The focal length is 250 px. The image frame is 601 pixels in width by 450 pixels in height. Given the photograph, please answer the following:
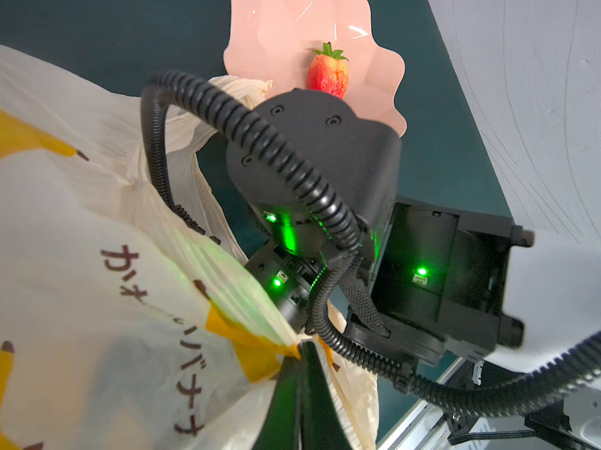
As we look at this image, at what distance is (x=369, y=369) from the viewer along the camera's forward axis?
0.420 ft

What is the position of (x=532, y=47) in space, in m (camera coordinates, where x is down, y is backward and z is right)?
(-0.304, -0.455, 0.425)

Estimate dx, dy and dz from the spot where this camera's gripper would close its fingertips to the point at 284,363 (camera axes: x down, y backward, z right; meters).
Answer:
(-0.006, 0.011, -0.004)

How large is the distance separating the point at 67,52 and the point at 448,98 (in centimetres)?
58.7

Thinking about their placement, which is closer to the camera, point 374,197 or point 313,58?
point 374,197

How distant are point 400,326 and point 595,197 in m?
0.58

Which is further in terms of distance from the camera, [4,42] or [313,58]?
[313,58]

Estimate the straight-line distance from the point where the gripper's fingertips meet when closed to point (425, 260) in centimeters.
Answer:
8.7

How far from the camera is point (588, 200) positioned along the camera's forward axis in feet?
1.51

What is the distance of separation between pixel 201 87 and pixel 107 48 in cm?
29.3

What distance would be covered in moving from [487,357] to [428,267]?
1.72 inches

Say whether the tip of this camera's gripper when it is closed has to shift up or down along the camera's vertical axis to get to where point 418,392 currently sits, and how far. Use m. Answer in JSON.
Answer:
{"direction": "down", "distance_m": 0.024}

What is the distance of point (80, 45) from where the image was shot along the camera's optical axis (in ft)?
0.81

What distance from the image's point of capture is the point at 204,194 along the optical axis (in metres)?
0.28

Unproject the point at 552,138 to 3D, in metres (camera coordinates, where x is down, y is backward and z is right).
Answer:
(-0.153, -0.471, 0.474)

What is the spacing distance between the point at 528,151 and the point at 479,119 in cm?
11.0

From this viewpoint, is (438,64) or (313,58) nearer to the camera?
(313,58)

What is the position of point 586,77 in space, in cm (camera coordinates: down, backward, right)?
(-23.0, -41.5, 47.7)

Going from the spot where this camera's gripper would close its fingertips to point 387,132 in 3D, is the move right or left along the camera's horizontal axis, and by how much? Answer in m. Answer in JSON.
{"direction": "right", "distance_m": 0.033}

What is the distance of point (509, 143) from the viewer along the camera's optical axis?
1.719ft

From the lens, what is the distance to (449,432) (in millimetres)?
377

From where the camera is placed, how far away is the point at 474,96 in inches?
21.39

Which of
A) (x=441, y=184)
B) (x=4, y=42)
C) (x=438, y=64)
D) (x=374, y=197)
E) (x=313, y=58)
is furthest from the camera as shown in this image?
(x=438, y=64)

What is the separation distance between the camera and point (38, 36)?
235mm

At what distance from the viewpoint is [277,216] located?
0.315 feet

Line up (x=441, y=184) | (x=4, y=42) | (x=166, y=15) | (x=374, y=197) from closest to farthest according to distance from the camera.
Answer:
(x=374, y=197) → (x=4, y=42) → (x=166, y=15) → (x=441, y=184)

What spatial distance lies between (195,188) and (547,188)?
2.114 ft
